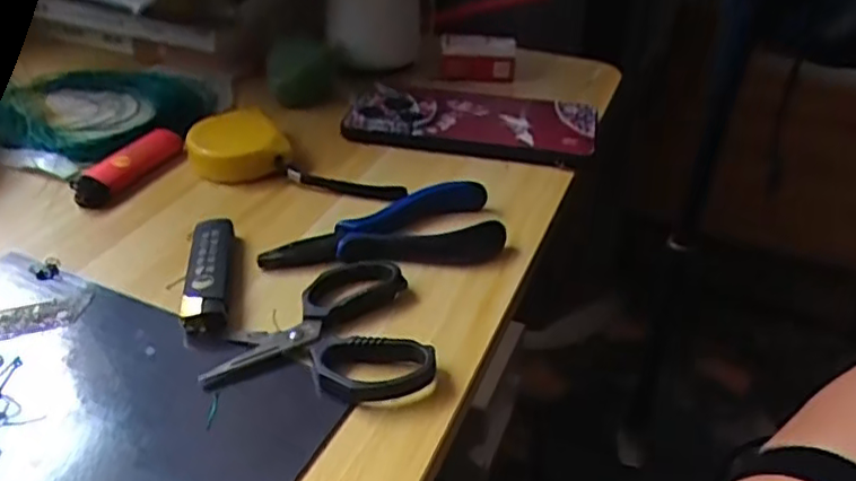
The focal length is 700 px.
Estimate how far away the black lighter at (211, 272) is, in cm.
32.8
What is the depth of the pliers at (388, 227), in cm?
36.1
